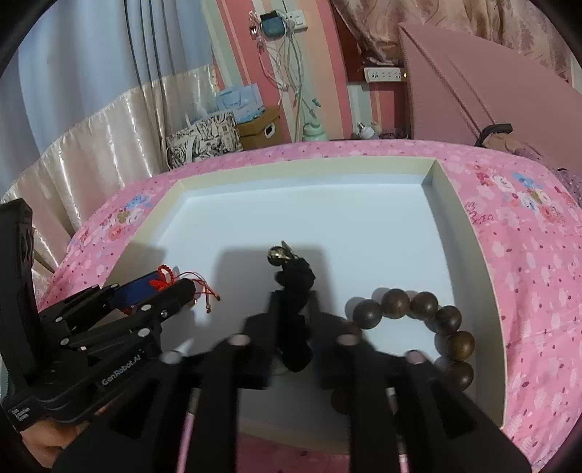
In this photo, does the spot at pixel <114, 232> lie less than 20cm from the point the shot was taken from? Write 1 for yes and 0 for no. 0
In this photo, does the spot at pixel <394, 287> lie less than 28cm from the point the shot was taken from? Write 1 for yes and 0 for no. 1
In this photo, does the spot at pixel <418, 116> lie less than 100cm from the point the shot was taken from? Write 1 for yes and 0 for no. 1
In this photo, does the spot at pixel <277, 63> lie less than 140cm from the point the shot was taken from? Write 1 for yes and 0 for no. 1
